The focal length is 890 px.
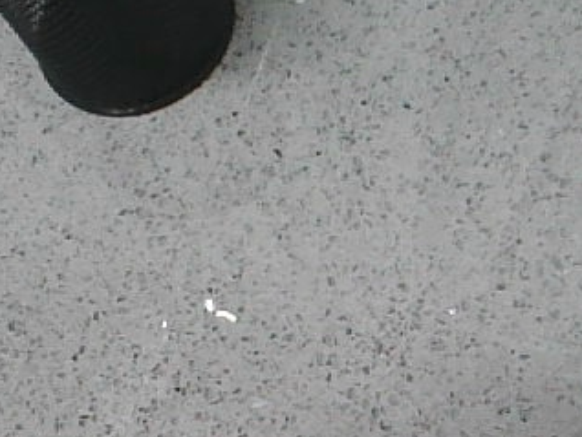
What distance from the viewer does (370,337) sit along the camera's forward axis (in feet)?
0.975

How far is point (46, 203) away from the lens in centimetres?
34.0

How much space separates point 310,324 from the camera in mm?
303

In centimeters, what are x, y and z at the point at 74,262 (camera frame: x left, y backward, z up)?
(8.0, -32.8, -1.6)

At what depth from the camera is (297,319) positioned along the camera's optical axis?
30.4cm

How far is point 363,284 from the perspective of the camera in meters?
0.306

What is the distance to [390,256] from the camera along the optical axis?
308mm

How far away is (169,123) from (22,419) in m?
0.123

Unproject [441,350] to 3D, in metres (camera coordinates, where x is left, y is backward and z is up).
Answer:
(-0.049, -0.292, -0.043)

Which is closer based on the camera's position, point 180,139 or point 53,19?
point 53,19

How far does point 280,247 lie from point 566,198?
0.098 metres

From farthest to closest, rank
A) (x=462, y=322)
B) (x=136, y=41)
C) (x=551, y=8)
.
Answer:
(x=551, y=8)
(x=136, y=41)
(x=462, y=322)

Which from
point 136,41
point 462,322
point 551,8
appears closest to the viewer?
point 462,322

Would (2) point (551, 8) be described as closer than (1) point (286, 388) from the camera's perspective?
No

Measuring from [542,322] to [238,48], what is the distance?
156 mm

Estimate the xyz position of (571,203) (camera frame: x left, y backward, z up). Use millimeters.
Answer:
(-94, -305, 5)

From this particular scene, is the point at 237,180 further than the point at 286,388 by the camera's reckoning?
Yes

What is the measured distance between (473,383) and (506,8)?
0.143 m

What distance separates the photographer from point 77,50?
313 mm

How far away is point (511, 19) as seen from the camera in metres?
0.340

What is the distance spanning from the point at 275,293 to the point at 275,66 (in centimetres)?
9.2

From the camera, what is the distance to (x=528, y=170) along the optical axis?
0.313 meters

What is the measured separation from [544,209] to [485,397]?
0.223 ft
